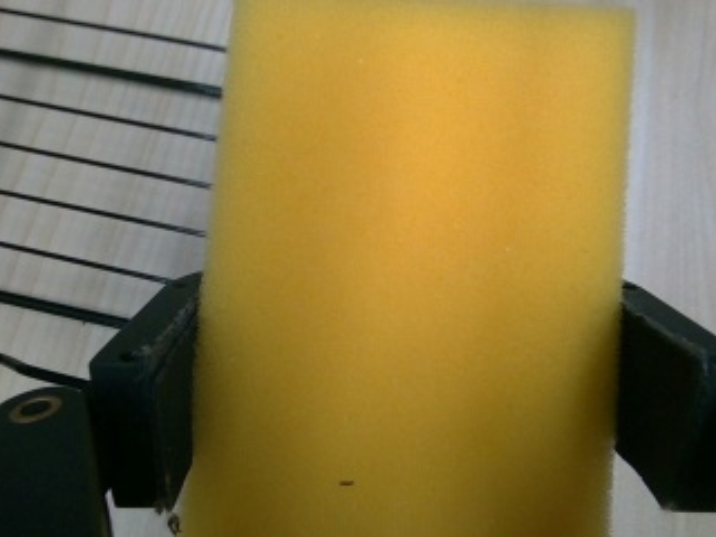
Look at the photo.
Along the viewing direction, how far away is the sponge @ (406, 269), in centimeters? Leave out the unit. 7.3
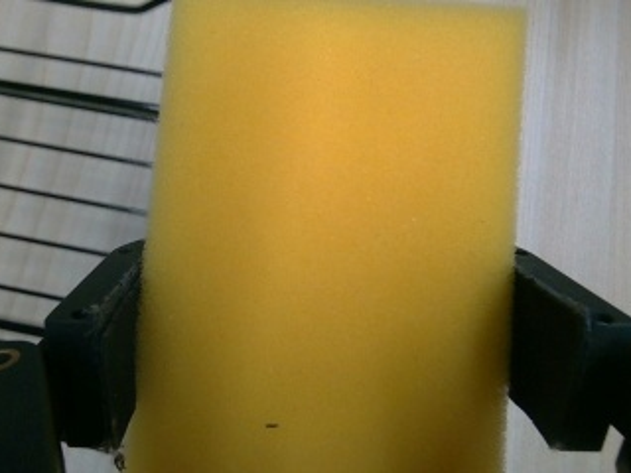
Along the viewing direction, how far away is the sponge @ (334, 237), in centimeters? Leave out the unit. 7.3
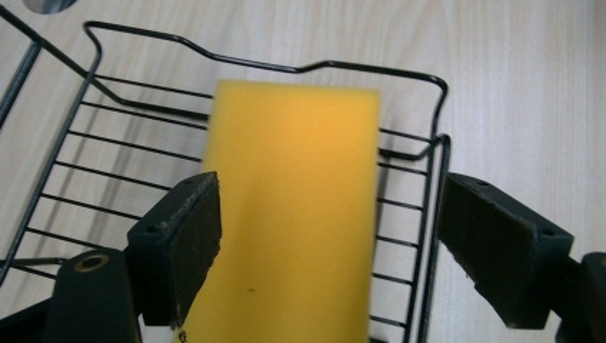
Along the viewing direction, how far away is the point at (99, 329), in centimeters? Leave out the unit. 4.7
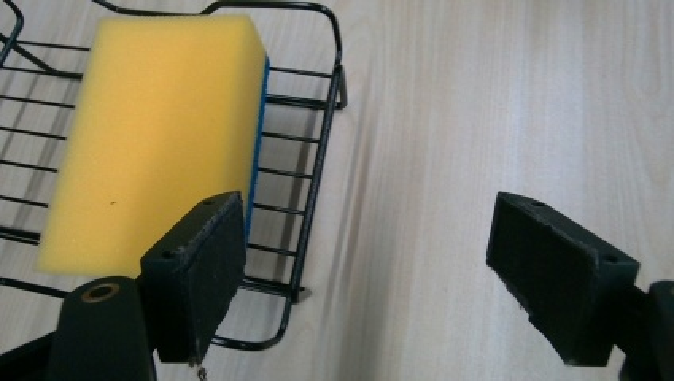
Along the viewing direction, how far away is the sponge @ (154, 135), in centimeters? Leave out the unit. 13.6
